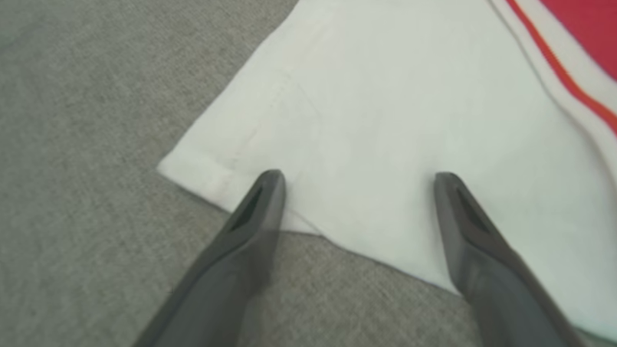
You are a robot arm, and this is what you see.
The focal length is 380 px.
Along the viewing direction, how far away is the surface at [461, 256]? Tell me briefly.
Somewhere near 80 mm.
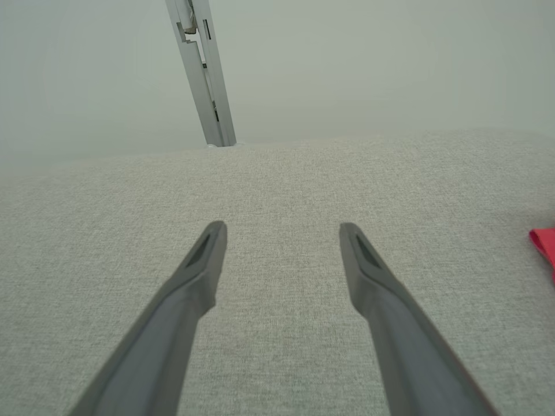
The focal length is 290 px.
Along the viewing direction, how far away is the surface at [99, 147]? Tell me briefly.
Somewhere near 726 mm.
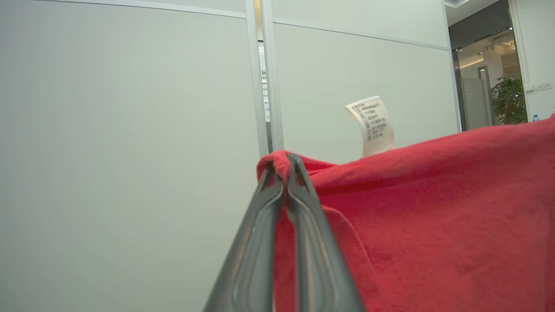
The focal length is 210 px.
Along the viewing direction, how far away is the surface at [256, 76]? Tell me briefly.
Somewhere near 663 mm.
